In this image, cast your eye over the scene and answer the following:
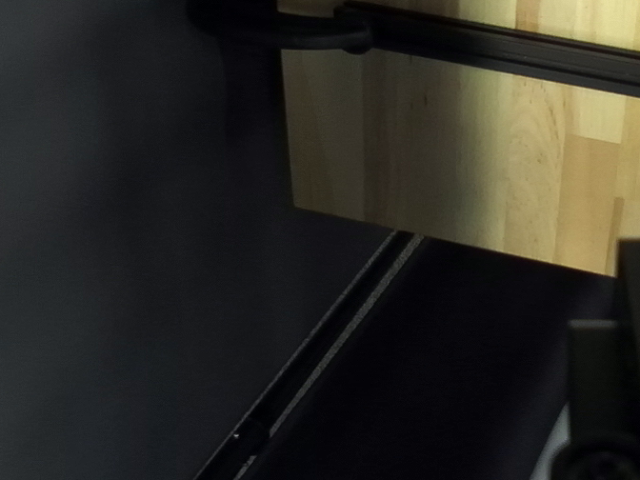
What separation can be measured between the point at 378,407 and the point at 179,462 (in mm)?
205

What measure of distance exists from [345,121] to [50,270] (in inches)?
7.82

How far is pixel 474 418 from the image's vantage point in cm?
92.1

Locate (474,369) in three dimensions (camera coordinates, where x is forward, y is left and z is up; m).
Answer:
(0.971, -0.149, -0.125)

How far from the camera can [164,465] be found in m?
0.801

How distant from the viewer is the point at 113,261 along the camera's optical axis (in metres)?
0.692

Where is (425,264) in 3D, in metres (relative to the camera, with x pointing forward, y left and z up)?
(1.106, -0.115, -0.026)

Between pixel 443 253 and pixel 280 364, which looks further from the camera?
pixel 443 253

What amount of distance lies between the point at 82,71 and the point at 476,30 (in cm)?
22.8

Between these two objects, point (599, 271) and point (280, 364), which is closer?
point (599, 271)

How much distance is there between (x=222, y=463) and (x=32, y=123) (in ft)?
1.246

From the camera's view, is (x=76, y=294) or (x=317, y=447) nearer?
(x=76, y=294)

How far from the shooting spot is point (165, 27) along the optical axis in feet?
2.267

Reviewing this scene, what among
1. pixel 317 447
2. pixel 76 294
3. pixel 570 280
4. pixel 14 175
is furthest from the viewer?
pixel 570 280

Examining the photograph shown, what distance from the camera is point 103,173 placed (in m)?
0.666

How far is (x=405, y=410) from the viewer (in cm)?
93.8

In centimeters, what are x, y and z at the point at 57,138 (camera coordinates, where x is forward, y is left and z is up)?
(62.4, 14.4, 5.7)

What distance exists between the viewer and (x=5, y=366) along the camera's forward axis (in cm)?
62.1

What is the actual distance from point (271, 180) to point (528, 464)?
329 mm

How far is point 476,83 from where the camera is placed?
61.4cm

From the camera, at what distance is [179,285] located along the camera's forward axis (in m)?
0.766

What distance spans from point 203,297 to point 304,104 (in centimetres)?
19.5

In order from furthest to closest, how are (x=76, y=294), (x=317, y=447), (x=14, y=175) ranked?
(x=317, y=447) → (x=76, y=294) → (x=14, y=175)
